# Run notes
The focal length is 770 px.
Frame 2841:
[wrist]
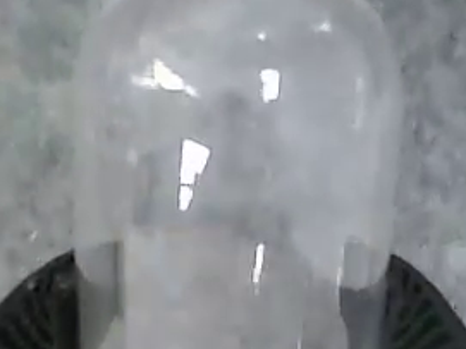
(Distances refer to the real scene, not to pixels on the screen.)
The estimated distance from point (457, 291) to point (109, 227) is 4 inches.
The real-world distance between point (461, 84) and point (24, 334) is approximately 5 inches.
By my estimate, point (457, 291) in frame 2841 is 8 inches from the camera.
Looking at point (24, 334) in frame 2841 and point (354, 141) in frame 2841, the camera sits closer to point (24, 334) in frame 2841.
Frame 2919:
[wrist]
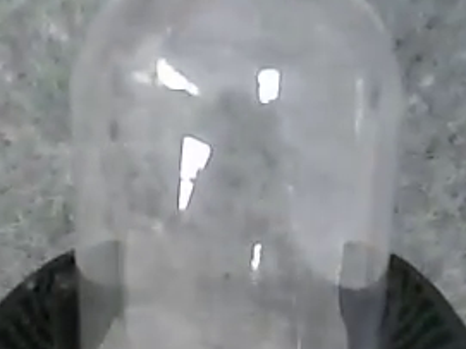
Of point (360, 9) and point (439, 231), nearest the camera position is point (360, 9).
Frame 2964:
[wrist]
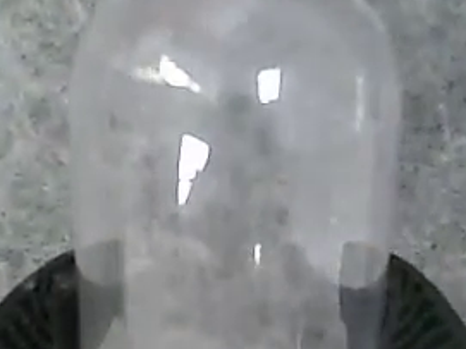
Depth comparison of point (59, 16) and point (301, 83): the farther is point (59, 16).
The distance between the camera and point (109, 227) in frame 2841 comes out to 5 inches.
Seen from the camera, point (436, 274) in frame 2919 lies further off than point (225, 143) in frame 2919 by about 2 inches.
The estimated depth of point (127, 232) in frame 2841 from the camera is 5 inches.
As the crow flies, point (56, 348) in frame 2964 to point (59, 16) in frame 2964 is 3 inches.
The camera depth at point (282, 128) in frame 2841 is 5 inches.
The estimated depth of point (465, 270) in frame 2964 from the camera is 7 inches.
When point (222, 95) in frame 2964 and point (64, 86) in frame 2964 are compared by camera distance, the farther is point (64, 86) in frame 2964.
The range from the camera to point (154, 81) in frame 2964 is 5 inches.
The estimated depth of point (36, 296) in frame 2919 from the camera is 5 inches.
